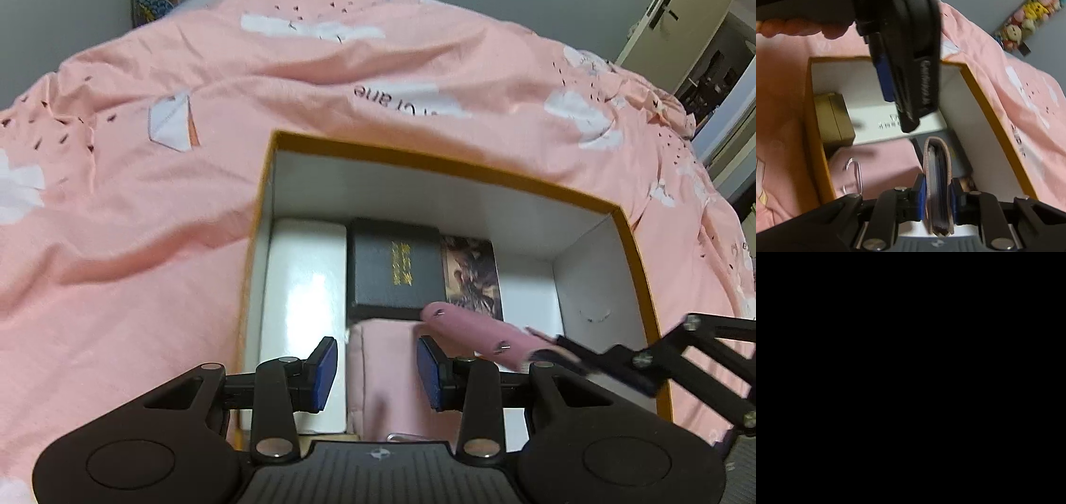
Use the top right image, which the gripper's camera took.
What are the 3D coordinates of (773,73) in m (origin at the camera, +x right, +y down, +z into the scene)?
(-0.155, -0.058, 0.204)

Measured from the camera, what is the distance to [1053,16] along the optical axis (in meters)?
1.437

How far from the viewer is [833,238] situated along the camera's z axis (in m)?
0.058

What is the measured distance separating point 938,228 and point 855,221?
0.060 meters

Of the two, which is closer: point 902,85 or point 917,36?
point 917,36

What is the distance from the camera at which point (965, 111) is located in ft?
1.005

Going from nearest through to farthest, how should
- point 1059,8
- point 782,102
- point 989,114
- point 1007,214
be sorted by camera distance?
point 1007,214
point 782,102
point 989,114
point 1059,8

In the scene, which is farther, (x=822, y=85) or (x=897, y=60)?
(x=822, y=85)

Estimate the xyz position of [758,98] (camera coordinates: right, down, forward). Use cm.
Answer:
(-18.1, -3.2, 21.0)

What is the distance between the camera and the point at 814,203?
0.709ft

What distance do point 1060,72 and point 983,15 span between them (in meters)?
0.820

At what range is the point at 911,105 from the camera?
4.87 inches

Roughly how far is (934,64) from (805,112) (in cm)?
18.0

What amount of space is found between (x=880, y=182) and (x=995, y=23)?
196.9cm

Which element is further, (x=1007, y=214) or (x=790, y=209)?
(x=790, y=209)

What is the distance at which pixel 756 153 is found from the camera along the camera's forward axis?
7.96 inches

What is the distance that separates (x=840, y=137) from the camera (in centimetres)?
22.4

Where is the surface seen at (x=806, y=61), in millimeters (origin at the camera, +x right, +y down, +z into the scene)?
(-121, -73, 223)

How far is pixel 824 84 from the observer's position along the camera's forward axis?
22.5 centimetres

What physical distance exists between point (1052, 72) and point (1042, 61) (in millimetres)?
143

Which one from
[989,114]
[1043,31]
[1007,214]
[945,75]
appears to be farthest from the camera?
[1043,31]

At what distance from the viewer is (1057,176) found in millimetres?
408

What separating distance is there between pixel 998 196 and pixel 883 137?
17.3cm
